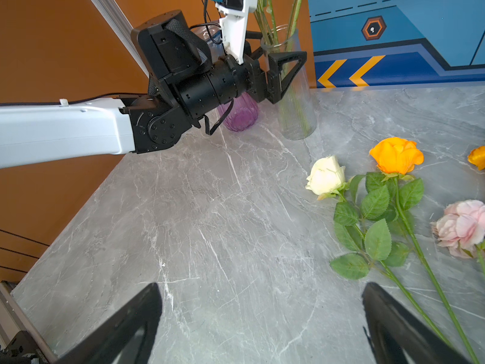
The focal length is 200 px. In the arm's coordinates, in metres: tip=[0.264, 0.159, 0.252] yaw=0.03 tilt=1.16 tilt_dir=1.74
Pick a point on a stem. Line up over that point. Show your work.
Stem: pixel (400, 213)
Going straight down, the gripper lands at: (316, 328)
Error right in the picture ≈ 0.149 m
Error up in the picture ≈ 0.128 m
Picture right, in the arm's axes = (cos(yaw), sin(yaw)) = (cos(0.03), sin(0.03)) = (1.000, 0.030)
Picture up, in the arm's axes = (-sin(yaw), cos(yaw)) = (-0.030, 1.000)
Move = error right × picture right + error up × picture up = 0.149 × (1.000, 0.030) + 0.128 × (-0.030, 1.000) = (0.145, 0.132) m
New position = tip + move = (0.264, 0.159) + (0.145, 0.132) = (0.409, 0.291) m
Distance to move = √(0.145² + 0.132²) = 0.196 m
Lined up to begin with (within 0.02 m)? 0.196 ≥ 0.02, so no
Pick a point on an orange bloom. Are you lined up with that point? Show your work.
Orange bloom: pixel (396, 154)
Going straight down, the gripper lands at: (316, 328)
Error right in the picture ≈ 0.170 m
Error up in the picture ≈ 0.209 m
Picture right, in the arm's axes = (cos(yaw), sin(yaw)) = (cos(0.03), sin(0.03)) = (1.000, 0.030)
Picture up, in the arm's axes = (-sin(yaw), cos(yaw)) = (-0.030, 1.000)
Move = error right × picture right + error up × picture up = 0.170 × (1.000, 0.030) + 0.209 × (-0.030, 1.000) = (0.164, 0.214) m
New position = tip + move = (0.264, 0.159) + (0.164, 0.214) = (0.428, 0.373) m
Distance to move = √(0.164² + 0.214²) = 0.270 m
Lined up (within 0.02 m)? 0.270 ≥ 0.02, so no
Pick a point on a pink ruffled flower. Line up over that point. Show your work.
Pink ruffled flower: pixel (471, 219)
Going straight down, the gripper lands at: (316, 328)
Error right in the picture ≈ 0.207 m
Error up in the picture ≈ 0.093 m
Picture right, in the arm's axes = (cos(yaw), sin(yaw)) = (cos(0.03), sin(0.03)) = (1.000, 0.030)
Picture up, in the arm's axes = (-sin(yaw), cos(yaw)) = (-0.030, 1.000)
Move = error right × picture right + error up × picture up = 0.207 × (1.000, 0.030) + 0.093 × (-0.030, 1.000) = (0.204, 0.099) m
New position = tip + move = (0.264, 0.159) + (0.204, 0.099) = (0.468, 0.258) m
Distance to move = √(0.204² + 0.099²) = 0.227 m
Lined up to begin with (within 0.02 m)? 0.227 ≥ 0.02, so no
